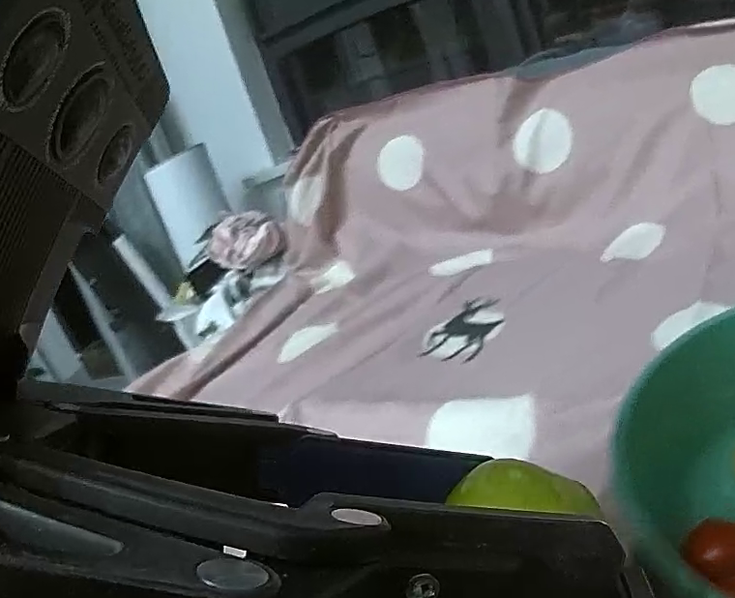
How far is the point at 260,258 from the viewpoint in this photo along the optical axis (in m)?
0.922

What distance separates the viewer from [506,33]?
3.873 feet

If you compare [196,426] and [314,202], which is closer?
[196,426]

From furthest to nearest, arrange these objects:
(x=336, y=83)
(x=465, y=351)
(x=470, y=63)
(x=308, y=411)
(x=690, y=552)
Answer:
(x=336, y=83) → (x=470, y=63) → (x=465, y=351) → (x=308, y=411) → (x=690, y=552)

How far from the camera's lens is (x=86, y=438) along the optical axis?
11.6 centimetres

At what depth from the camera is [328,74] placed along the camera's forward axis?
1.494 m

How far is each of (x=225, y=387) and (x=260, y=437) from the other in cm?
48.7

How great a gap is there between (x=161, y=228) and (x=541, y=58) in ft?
3.855

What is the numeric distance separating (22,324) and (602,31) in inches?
52.44

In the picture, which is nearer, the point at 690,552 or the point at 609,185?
the point at 690,552

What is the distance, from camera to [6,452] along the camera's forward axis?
0.245ft

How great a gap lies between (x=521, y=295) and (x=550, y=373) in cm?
14.4

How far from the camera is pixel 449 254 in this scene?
27.43 inches

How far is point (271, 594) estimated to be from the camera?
5.2 cm

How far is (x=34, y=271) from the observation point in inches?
4.47

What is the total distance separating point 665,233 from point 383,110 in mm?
410

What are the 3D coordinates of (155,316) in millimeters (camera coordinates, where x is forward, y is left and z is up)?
(1544, 575, -24)

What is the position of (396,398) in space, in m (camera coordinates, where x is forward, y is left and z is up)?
(0.433, -0.021, -0.072)

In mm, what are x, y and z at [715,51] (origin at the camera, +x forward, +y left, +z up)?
(511, -334, 280)

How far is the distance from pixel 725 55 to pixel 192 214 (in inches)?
43.79

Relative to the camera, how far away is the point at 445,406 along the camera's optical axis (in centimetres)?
35.3

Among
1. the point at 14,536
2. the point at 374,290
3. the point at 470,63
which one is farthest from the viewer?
the point at 470,63
